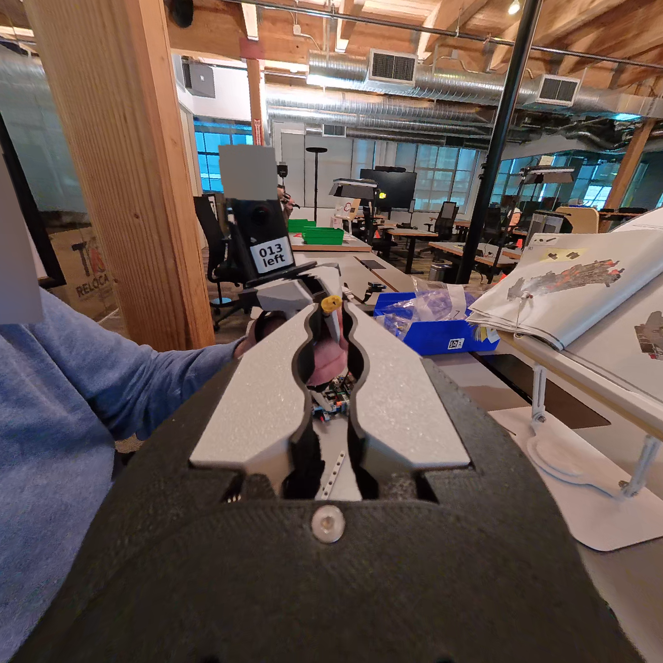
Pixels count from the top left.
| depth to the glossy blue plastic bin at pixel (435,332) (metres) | 0.667 |
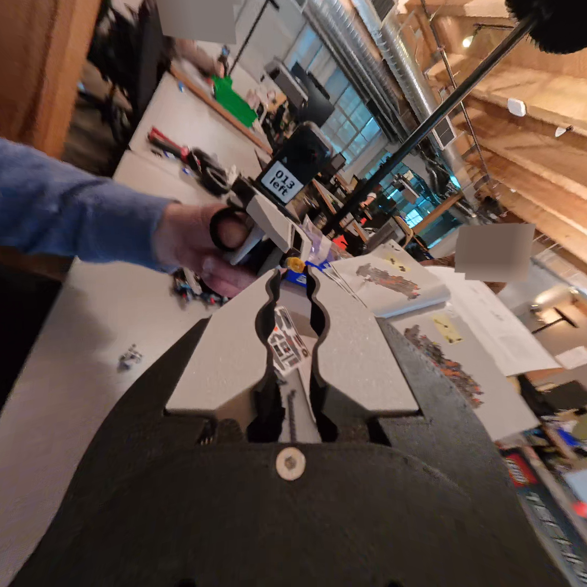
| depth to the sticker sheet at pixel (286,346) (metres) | 0.574 |
